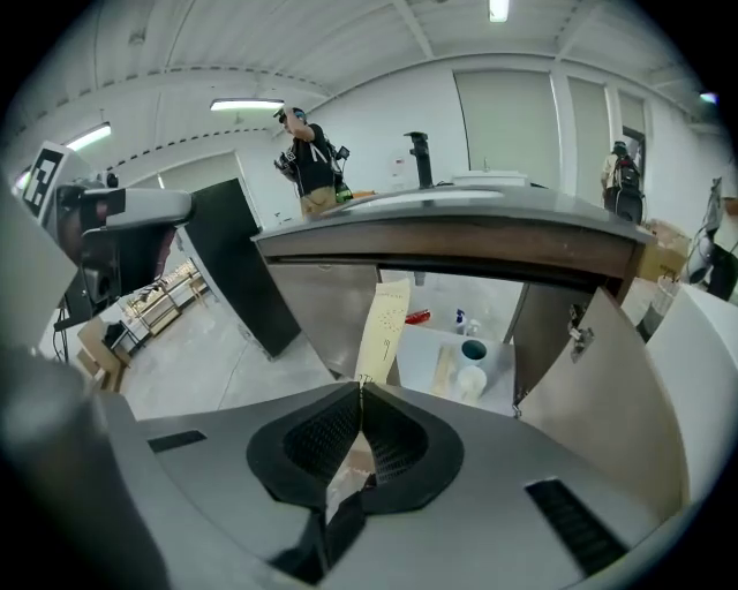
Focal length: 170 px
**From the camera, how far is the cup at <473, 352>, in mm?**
500 millimetres.

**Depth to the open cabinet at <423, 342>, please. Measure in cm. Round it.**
68 centimetres.

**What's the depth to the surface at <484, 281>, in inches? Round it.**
51 inches.

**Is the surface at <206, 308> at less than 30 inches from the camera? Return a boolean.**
False

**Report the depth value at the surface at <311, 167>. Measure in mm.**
1213 millimetres.

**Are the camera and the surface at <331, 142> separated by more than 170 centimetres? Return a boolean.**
True

